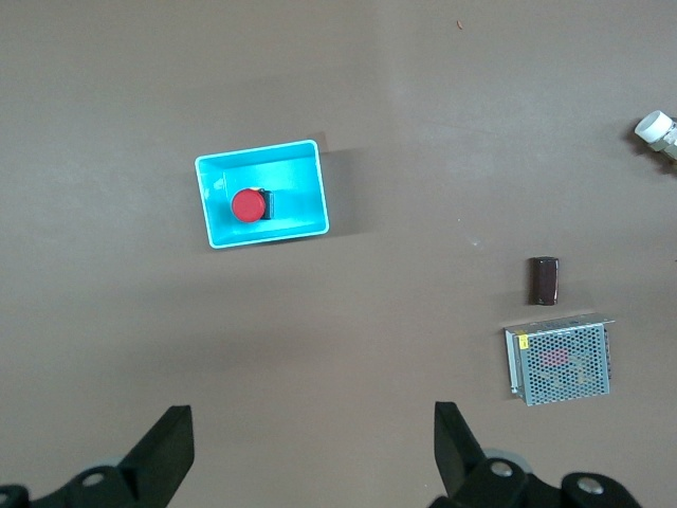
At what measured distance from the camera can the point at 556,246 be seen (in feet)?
1.801

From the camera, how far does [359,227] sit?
55.3 centimetres

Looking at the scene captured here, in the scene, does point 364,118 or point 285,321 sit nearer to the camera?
point 364,118

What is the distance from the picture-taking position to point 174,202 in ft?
1.826

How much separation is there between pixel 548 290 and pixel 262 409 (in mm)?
428

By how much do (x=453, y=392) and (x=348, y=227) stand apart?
278 mm

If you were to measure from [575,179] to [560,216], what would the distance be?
52mm

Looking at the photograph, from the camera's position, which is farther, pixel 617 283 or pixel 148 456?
pixel 617 283

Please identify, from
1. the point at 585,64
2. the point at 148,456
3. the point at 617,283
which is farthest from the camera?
the point at 617,283

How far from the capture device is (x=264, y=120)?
1.765 ft

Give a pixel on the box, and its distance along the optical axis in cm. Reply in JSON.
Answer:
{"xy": [308, 191], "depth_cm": 54.8}

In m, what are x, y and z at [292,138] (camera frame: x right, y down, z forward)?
(-0.065, -0.159, 0.540)

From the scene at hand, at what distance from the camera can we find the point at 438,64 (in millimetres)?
522

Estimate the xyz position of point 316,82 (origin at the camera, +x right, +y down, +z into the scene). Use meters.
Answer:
(-0.032, -0.229, 0.529)

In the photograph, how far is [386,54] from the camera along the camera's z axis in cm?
52.2

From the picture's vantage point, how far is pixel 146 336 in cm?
58.4

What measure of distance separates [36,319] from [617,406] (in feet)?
2.758

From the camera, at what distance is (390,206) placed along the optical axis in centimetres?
54.8

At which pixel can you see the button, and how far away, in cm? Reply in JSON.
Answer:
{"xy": [249, 206], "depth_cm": 47.4}
